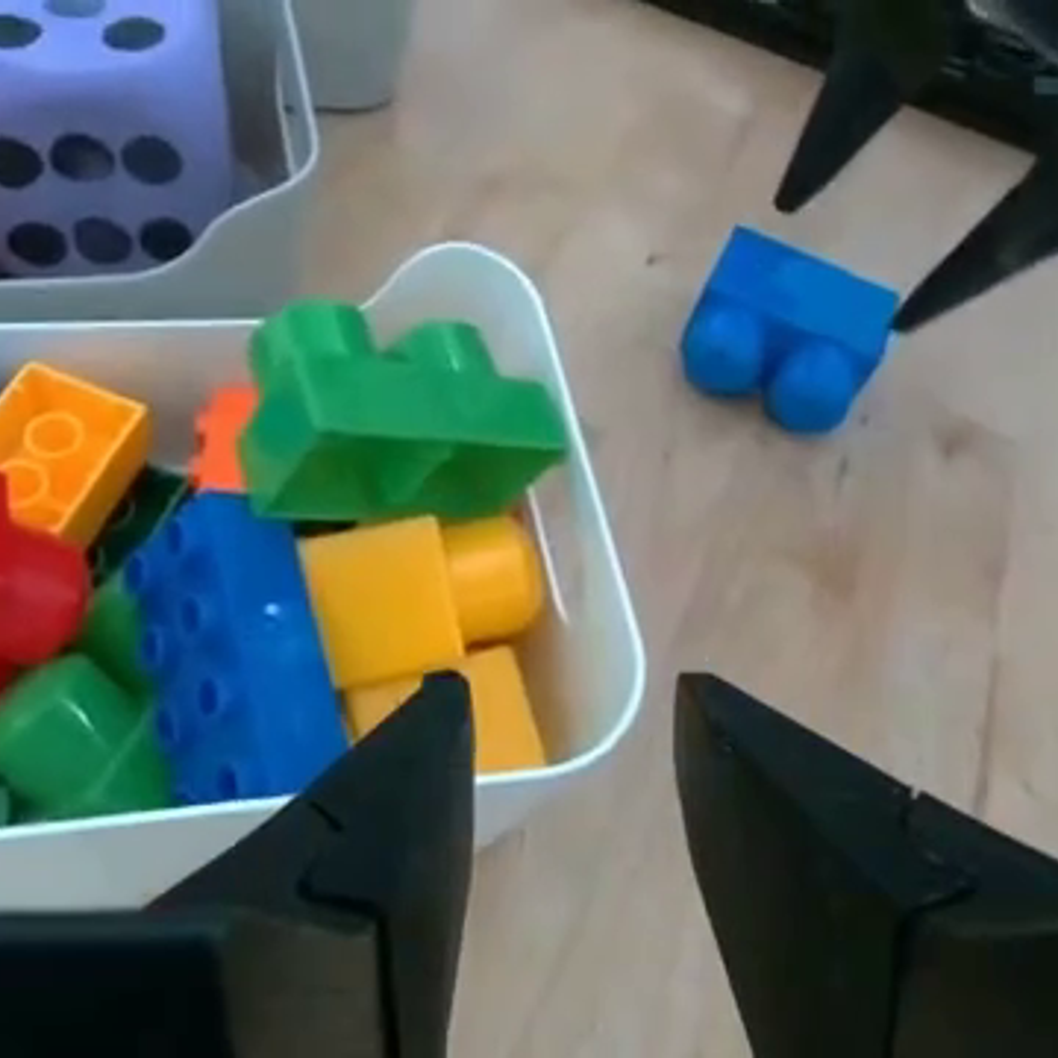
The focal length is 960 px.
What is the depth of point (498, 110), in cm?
40.9
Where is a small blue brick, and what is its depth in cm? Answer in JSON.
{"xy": [251, 733], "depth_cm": 16.7}
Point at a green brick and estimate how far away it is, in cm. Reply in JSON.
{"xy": [395, 430], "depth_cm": 18.0}
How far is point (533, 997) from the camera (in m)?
0.217
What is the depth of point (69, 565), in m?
0.182
